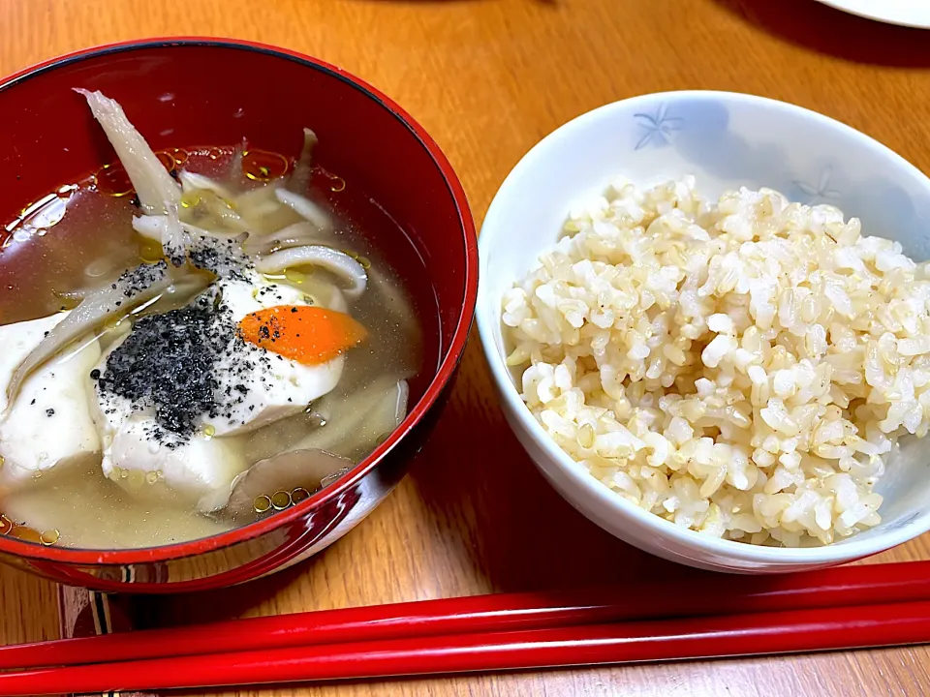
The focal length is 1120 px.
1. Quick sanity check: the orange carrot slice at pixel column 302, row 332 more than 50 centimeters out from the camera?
nope
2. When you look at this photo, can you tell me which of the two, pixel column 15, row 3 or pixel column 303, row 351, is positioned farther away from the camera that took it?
pixel column 15, row 3
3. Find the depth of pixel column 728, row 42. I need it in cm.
34.2 centimeters
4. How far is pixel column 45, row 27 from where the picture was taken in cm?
32.6 centimeters
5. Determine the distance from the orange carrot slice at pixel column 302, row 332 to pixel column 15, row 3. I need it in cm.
15.8 centimeters
